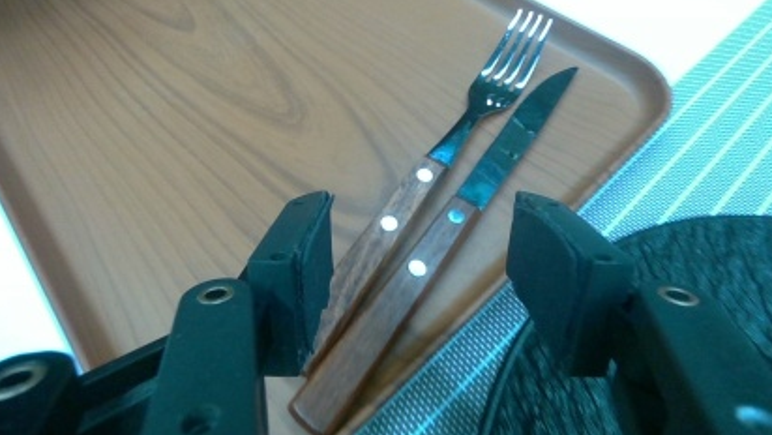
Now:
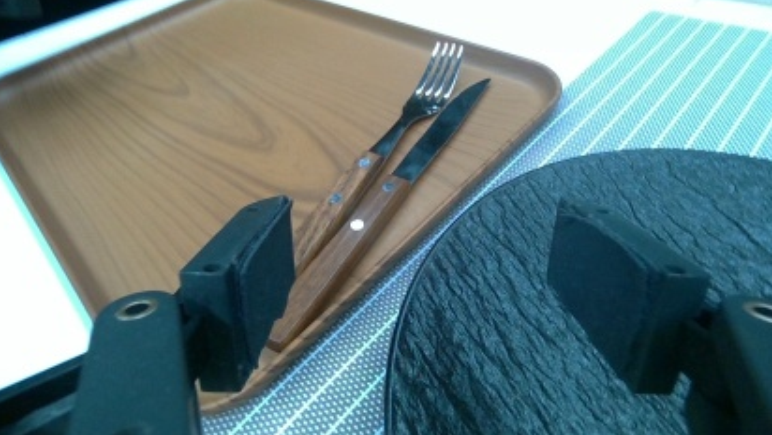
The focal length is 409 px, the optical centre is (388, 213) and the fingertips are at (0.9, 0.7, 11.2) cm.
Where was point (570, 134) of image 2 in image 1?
[672, 159]
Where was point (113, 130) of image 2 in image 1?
[98, 69]
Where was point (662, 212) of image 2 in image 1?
out of view
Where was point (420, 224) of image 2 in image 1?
[493, 271]
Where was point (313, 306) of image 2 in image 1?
[363, 381]
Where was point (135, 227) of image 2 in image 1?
[130, 219]
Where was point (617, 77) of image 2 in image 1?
[728, 88]
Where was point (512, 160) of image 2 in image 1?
[600, 188]
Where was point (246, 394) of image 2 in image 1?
out of view
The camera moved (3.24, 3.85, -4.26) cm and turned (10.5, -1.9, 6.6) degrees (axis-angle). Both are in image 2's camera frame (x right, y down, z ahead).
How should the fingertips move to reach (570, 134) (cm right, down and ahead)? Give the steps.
Match in image 1: (672, 159)
Lens distortion: small
Corrected for the turn = (672, 159) rotated by (-10.5, 1.9, -6.6) degrees = (684, 200)
Disparity in x = 684 - 570 = 114 px
Pixels from centre = 684 - 388 = 296 px
Depth = (focal length * move right - pixels from centre * move ahead) / disparity = (409 * 3.24 - 296 * (-4.26)) / 114 = (1325.16 - (-1260.96)) / 114 = 2586.12 / 114 = 22.7 cm
Right of the camera = (x - centre x) * depth / focal length = (570 - 388) * 22.7 / 409 = 10.1 cm
Down from the camera = (y - centre y) * depth / focal length = (134 - 213) * 22.7 / 409 = -4.4 cm
Offset = (right, down, depth) - fingertips = (10.1, -4.4, 22.7) - (0.9, 0.7, 11.2) = (9.2, -5.1, 11.5) cm
Between the fingers? no
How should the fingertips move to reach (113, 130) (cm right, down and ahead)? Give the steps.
Match in image 1: (98, 69)
Lens distortion: small
Corrected for the turn = (98, 69) rotated by (-10.5, 1.9, -6.6) degrees = (119, 182)
Disparity in y = 182 - 130 = 52 px
Pixels from centre = 182 - 213 = -31 px
Depth = (focal length * move down - pixels from centre * move ahead) / disparity = (409 * 3.85 - (-31) * (-4.26)) / 52 = (1574.65 - 132.06) / 52 = 1442.59 / 52 = 27.7 cm
Right of the camera ≈ -18.9 cm
Down from the camera ≈ -5.7 cm
Offset = (right, down, depth) - fingertips = (-18.9, -5.7, 27.7) - (0.9, 0.7, 11.2) = (-19.8, -6.4, 16.5) cm
Between the fingers? no
